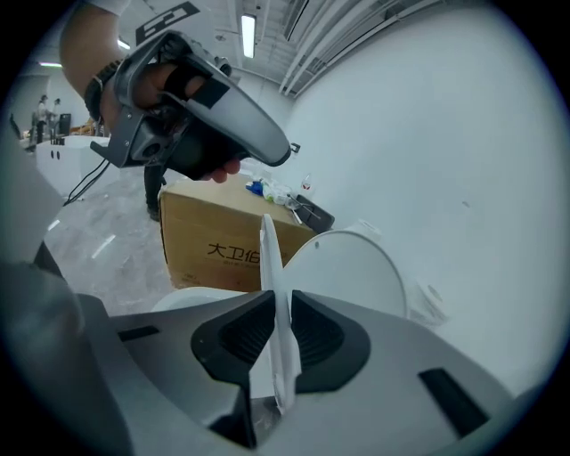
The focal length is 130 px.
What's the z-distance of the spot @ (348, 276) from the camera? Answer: 22.6 cm, roughly.
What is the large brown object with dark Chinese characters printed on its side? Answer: A cardboard box
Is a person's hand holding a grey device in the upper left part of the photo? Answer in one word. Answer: Yes
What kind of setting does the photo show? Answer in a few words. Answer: An indoor room with white walls
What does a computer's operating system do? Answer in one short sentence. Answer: It manages the computer's hardware and lets other programs run.
